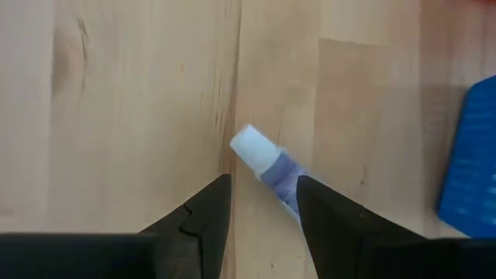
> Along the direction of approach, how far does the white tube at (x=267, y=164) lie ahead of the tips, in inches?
about 0.6 in
